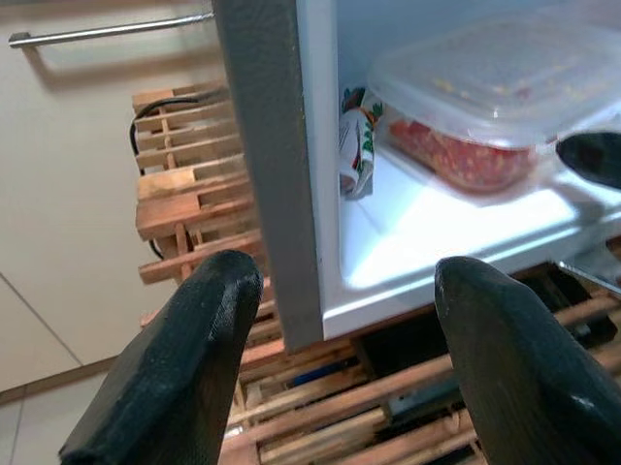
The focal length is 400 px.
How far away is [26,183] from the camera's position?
21.10 inches

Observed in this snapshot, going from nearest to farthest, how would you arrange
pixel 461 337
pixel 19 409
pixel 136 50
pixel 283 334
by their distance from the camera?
pixel 461 337 → pixel 283 334 → pixel 136 50 → pixel 19 409

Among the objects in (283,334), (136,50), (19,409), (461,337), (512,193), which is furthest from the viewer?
(19,409)

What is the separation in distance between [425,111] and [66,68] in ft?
1.463

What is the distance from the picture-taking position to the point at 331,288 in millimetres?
198

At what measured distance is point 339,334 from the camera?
8.80 inches

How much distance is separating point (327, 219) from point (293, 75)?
0.213 ft

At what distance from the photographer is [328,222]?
0.555ft

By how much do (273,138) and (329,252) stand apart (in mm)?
67

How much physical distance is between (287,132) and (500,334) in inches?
3.59

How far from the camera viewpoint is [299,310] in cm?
19.6

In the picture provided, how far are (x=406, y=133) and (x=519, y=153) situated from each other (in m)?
0.073

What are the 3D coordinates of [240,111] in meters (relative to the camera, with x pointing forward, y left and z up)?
(0.123, 0.023, 0.037)

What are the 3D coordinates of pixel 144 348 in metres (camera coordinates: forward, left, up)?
(0.062, 0.027, -0.018)

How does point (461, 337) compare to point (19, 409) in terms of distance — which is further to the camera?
point (19, 409)

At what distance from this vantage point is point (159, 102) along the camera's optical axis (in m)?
0.482

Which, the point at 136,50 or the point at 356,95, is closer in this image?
the point at 356,95

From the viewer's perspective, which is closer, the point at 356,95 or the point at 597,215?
the point at 597,215

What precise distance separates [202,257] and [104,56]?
347 millimetres

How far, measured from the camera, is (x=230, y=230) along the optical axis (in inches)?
12.48

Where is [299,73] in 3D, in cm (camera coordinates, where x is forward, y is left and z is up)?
(12.1, 0.5, 4.9)

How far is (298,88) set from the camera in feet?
0.407

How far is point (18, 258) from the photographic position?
1.995ft
